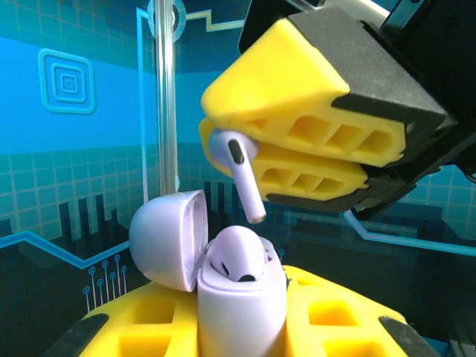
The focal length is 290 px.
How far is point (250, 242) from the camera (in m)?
0.066
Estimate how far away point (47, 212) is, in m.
0.556
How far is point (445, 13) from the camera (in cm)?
9.9
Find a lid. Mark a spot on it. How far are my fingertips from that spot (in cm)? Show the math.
Where the fingertips would meet: at (241, 284), depth ≈ 9.3 cm
Lid: at (169, 227), depth ≈ 6.4 cm
Ahead = object depth - fingertip depth = 6.4 - 9.3 = -2.9 cm
Right of the fingertips ≈ -1.6 cm
Down from the fingertips ≈ -2.3 cm
Total distance = √(ahead² + right² + down²) = √((-2.9)² + (-1.6)² + (-2.3)²) = 4.0 cm
